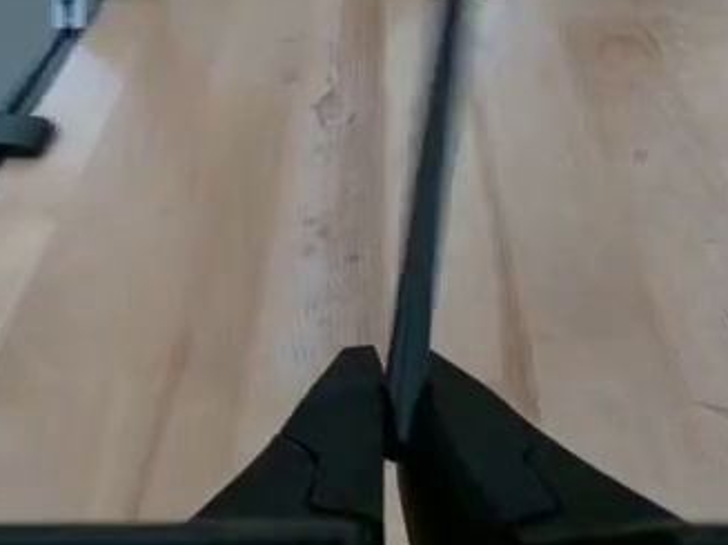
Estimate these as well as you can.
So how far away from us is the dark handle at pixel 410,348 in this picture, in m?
0.097 metres
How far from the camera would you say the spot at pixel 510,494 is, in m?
0.064 metres
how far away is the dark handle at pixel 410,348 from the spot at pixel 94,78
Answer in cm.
34.6 centimetres
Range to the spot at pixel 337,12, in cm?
42.4 centimetres
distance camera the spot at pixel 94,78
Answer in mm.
383 millimetres
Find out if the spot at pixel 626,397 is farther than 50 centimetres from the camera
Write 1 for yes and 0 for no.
0
